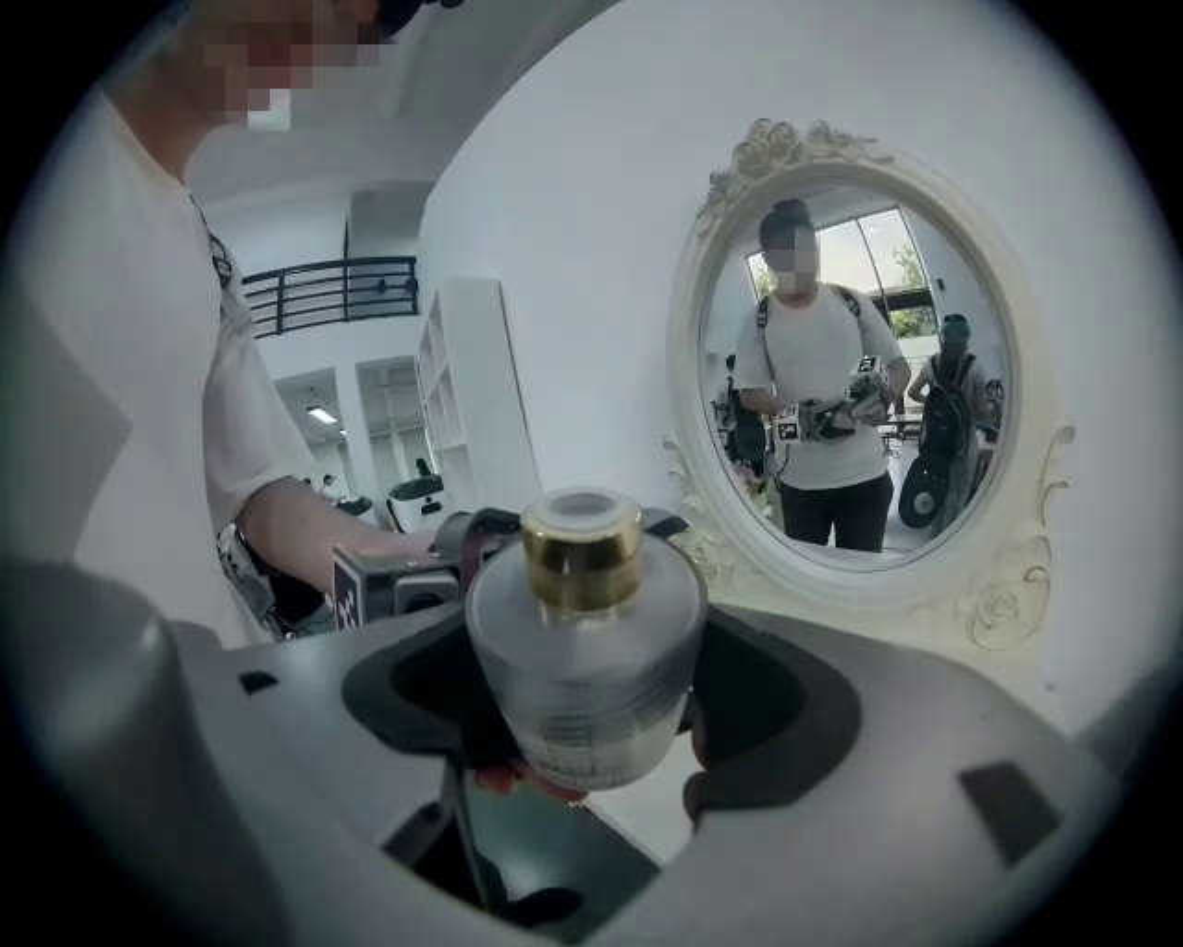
**Question:** how wide would u say the gold cap is
(Unit: inches)
**Answer:** Approx. 1.0 inches

**Question:** Tell me the distance from the camera to the gold cap. (Unit: inches)
**Answer:** Approx. 2.3 inches

